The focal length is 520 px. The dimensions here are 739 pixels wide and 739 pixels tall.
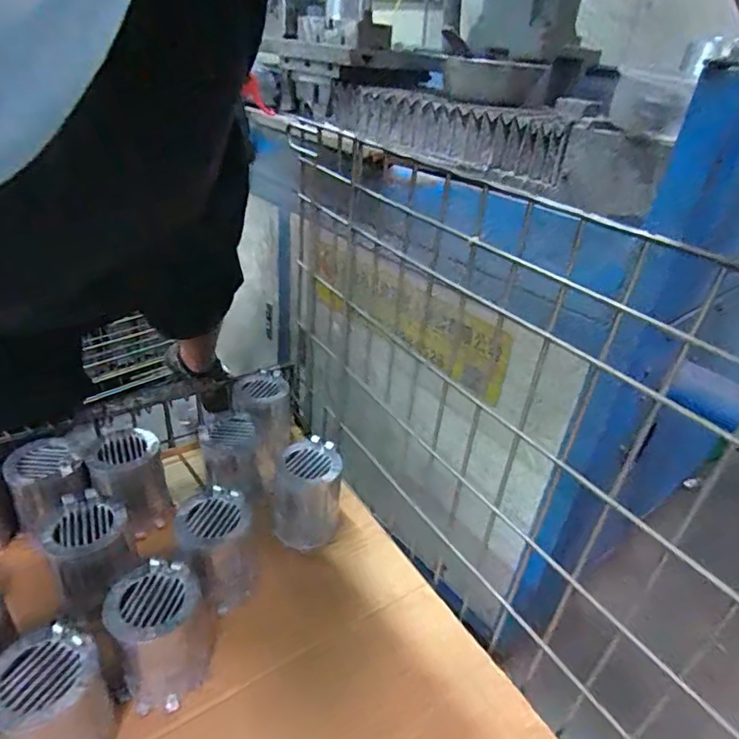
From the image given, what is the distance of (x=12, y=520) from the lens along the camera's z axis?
0.67 m

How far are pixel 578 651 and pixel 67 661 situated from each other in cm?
46.4

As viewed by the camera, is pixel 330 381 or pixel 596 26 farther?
pixel 596 26

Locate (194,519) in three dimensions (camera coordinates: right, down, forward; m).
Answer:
(-0.199, 0.171, 0.592)

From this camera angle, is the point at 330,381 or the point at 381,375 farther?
the point at 330,381

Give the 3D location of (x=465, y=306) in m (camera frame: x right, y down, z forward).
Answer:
(0.134, -0.089, 0.730)

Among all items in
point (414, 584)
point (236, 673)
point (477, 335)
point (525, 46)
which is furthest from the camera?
point (525, 46)

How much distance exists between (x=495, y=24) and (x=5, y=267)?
44.22 inches

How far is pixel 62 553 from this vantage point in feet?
1.79

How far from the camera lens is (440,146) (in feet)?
2.90

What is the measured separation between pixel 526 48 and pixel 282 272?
0.73 metres

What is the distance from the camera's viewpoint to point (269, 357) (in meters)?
1.21

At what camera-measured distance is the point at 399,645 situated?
1.978 ft

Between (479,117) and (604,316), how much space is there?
0.56 metres

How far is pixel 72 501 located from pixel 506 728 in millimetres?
524

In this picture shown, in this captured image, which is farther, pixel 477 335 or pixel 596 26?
pixel 596 26

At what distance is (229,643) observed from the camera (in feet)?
1.93

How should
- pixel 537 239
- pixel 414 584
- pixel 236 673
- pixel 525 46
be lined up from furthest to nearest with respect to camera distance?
pixel 525 46, pixel 414 584, pixel 236 673, pixel 537 239

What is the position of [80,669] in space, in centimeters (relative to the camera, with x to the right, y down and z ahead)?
(-25.2, 26.1, 45.4)

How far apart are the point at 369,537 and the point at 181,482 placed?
291 millimetres

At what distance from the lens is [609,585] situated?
44.1 centimetres

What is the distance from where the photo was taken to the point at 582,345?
41.1 centimetres

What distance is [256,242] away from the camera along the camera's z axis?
112.6 centimetres
